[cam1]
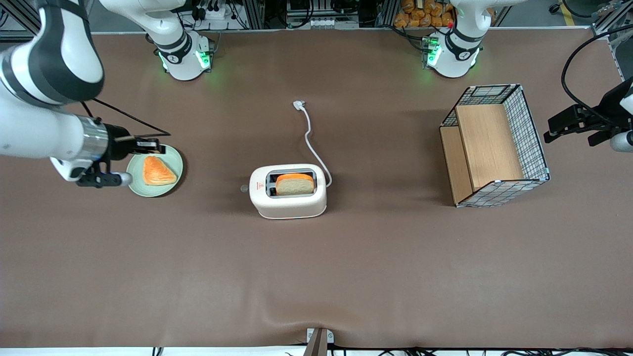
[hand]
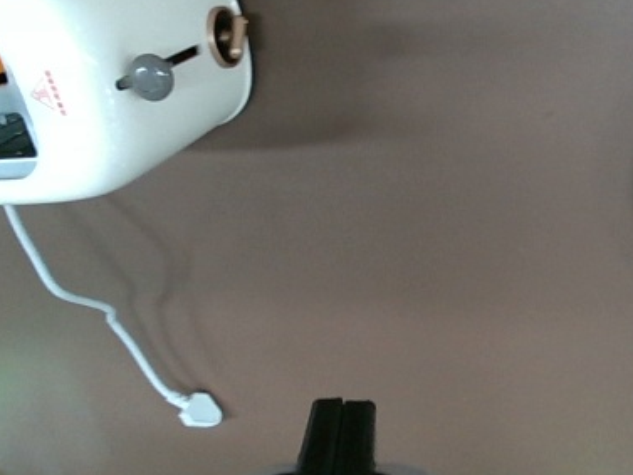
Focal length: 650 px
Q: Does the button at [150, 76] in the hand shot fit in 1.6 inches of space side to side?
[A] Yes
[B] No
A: A
